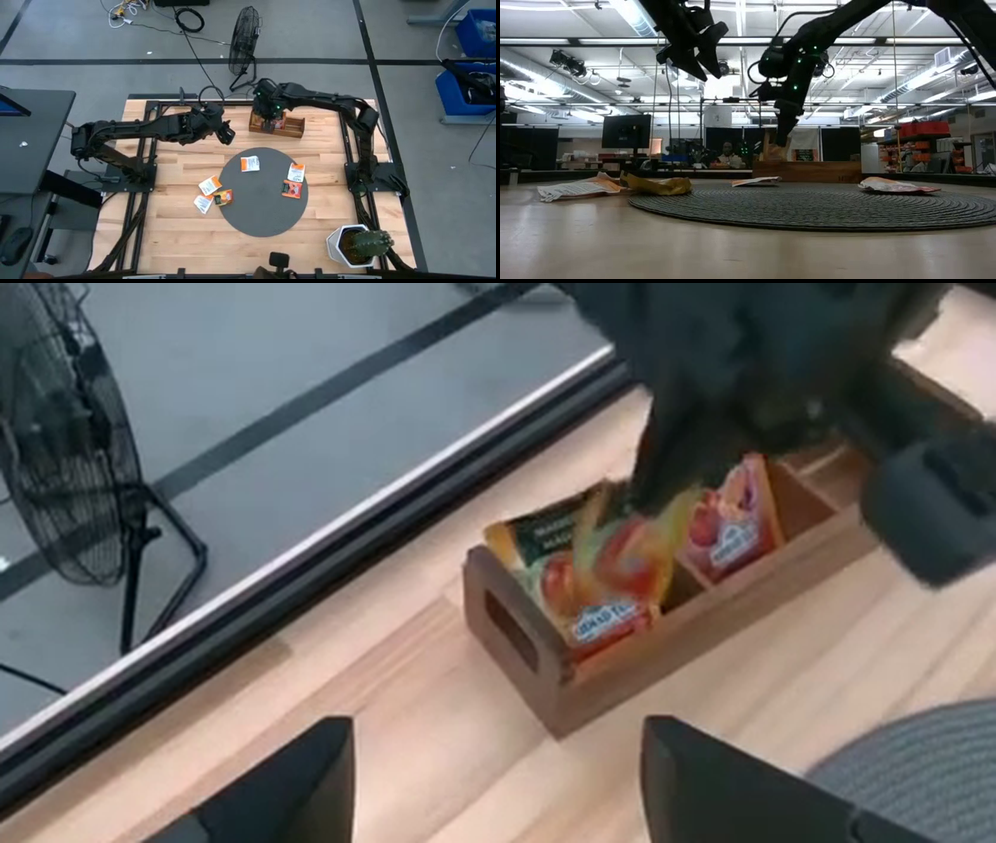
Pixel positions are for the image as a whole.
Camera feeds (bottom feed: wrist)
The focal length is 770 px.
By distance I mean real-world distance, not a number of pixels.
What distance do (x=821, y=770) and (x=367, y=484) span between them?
1.348 m

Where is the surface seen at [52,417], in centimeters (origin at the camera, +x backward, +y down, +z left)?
(-117.5, -23.2, 70.4)

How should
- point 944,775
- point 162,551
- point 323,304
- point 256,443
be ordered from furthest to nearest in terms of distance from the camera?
point 323,304, point 256,443, point 162,551, point 944,775

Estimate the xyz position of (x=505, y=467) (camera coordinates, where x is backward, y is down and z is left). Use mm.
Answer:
(-441, -53, -3)

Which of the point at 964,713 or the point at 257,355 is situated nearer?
the point at 964,713

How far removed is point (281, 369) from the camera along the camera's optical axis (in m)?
1.827

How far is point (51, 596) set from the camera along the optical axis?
1399 mm

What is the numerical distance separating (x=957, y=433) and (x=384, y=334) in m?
1.817

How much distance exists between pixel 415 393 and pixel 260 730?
149.8 centimetres

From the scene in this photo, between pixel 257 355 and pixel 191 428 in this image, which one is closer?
pixel 191 428

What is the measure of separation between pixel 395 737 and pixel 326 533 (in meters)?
0.120

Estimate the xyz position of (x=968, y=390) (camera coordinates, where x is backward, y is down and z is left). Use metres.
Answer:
(-0.486, -0.100, -0.276)

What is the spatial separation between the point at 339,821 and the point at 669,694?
289 millimetres

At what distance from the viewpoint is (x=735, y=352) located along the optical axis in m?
0.171

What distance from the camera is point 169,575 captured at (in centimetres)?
143.8

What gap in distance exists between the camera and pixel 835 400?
22.5 cm

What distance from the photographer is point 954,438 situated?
0.691 ft

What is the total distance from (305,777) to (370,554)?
328mm

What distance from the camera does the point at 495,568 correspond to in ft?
1.073

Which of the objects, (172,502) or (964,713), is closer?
(964,713)

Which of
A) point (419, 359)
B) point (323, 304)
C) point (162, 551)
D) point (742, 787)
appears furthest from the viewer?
point (323, 304)

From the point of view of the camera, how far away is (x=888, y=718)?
35.3 centimetres

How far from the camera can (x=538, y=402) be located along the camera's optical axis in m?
0.455
